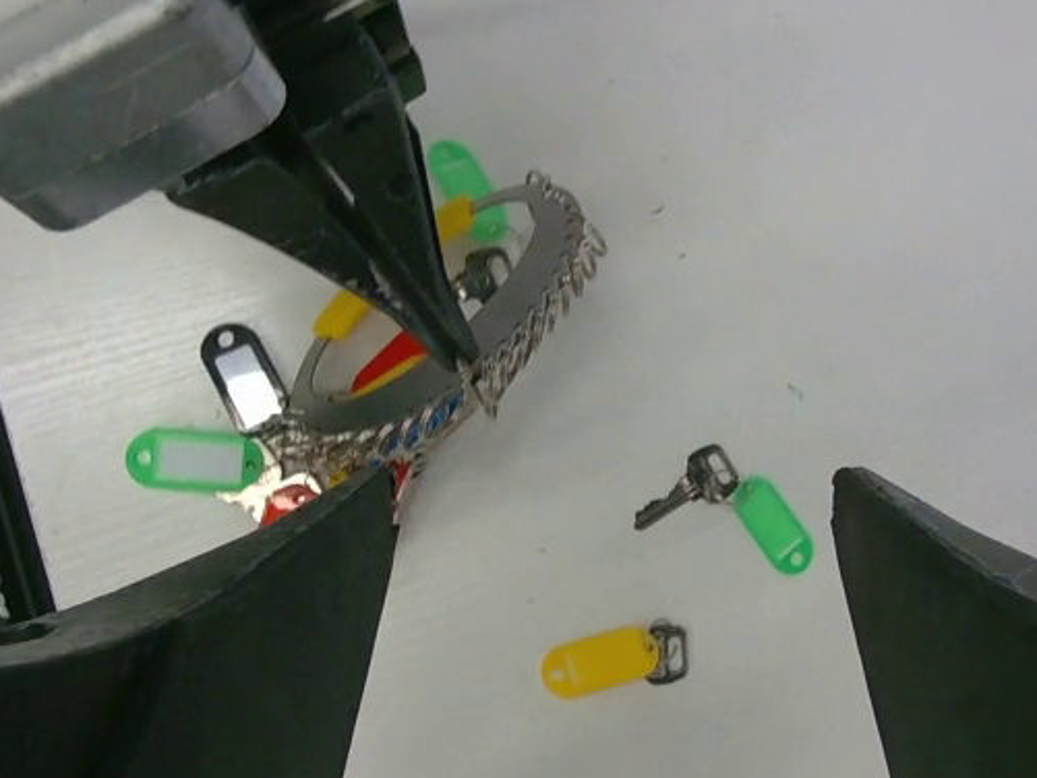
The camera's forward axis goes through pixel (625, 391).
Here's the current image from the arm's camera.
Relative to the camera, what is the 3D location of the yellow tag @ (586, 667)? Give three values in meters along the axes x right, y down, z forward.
(-0.015, 0.109, 0.319)
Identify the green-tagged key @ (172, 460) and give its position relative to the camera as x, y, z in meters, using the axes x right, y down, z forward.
(-0.170, 0.026, 0.301)
